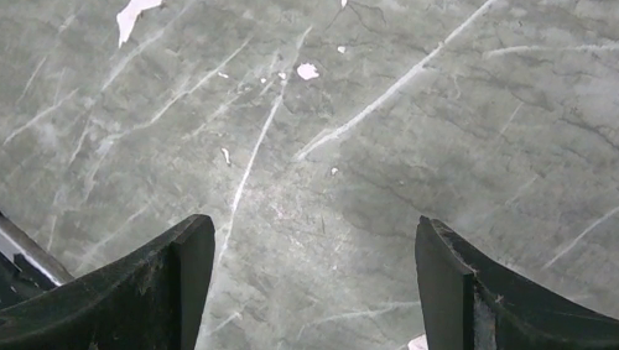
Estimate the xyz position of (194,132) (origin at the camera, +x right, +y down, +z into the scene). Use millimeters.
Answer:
(-46, -17, 220)

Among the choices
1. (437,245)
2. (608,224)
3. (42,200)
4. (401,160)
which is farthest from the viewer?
(42,200)

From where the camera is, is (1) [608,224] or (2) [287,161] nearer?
(1) [608,224]

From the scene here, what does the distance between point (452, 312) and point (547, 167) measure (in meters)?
0.087

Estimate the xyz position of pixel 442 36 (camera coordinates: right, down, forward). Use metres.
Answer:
(0.045, -0.047, 0.179)

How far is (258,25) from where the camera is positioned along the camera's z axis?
8.13 inches

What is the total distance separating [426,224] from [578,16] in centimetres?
8.7

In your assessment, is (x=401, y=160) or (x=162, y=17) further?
(x=162, y=17)

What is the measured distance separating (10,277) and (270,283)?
5.53 inches

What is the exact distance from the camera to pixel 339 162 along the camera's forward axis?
196 millimetres

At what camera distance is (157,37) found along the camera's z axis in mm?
225

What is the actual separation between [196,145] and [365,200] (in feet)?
0.245

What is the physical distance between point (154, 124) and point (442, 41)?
12.3cm

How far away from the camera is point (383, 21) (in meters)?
0.187

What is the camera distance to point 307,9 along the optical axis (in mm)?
198

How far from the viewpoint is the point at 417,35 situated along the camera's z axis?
0.598 feet

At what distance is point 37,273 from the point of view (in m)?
0.258

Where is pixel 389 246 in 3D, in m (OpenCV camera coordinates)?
(0.028, 0.025, 0.190)

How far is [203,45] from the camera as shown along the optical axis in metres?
0.217

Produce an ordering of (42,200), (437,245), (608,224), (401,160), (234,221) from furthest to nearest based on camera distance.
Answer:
(42,200), (234,221), (401,160), (608,224), (437,245)

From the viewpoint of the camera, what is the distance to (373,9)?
0.188 m

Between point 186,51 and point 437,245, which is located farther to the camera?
point 186,51
